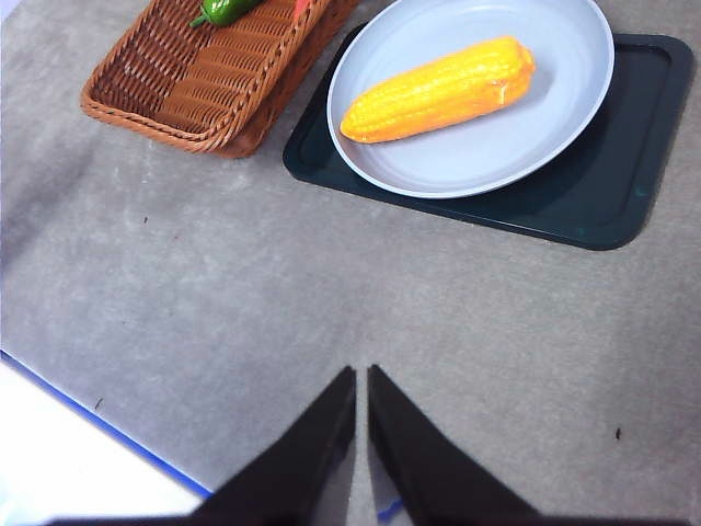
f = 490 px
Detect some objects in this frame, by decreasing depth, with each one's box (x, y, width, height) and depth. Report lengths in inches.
brown wicker basket: [81, 0, 277, 158], 19.5 in
light gray plate: [327, 0, 287, 198], 13.4 in
yellow corn cob: [341, 36, 195, 106], 12.3 in
black tray: [284, 27, 409, 223], 12.0 in

